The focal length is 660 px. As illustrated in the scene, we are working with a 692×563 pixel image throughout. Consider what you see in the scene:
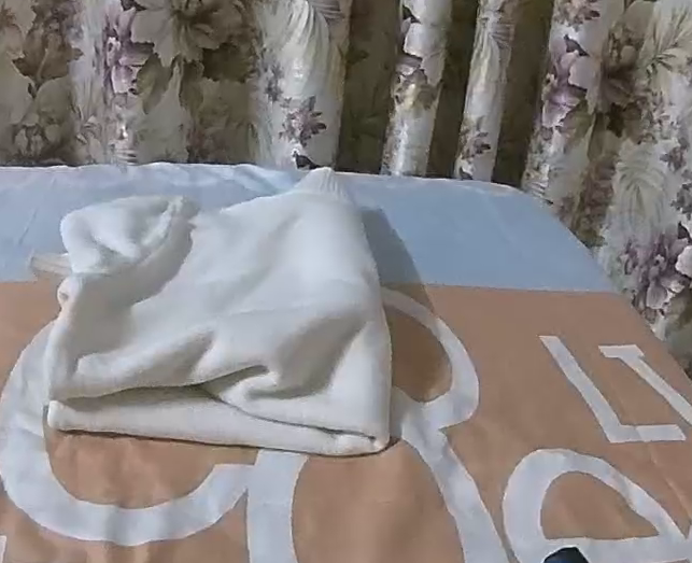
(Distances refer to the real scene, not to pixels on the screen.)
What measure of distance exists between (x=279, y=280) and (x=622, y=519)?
0.799ft

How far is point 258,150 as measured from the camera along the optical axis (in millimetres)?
873

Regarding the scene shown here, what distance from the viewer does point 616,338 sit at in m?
0.480

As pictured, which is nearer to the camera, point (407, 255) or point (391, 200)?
point (407, 255)

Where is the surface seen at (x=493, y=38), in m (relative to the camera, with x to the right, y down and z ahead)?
(0.184, -0.298, 0.762)

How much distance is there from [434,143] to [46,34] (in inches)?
20.95

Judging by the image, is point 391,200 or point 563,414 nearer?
point 563,414

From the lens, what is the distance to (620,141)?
2.822 feet

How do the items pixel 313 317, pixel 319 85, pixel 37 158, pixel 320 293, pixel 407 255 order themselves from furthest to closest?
pixel 37 158
pixel 319 85
pixel 407 255
pixel 320 293
pixel 313 317

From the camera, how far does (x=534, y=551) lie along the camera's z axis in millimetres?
290

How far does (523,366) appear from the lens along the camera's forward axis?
16.83 inches

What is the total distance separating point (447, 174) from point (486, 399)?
0.523 m

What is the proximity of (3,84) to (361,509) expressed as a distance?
757mm

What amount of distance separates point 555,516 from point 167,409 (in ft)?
0.682

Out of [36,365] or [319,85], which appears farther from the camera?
[319,85]

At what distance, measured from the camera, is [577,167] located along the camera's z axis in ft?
2.739

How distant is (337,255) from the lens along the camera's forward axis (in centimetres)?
42.0

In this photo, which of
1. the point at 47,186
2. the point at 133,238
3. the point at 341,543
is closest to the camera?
the point at 341,543

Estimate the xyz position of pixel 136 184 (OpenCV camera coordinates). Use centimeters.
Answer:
(-20.1, -9.8, 62.2)

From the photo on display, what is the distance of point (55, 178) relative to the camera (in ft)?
2.035

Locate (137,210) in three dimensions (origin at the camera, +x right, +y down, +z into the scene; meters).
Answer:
(-0.143, -0.052, 0.444)

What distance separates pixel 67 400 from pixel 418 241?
339 mm

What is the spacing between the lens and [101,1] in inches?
28.53
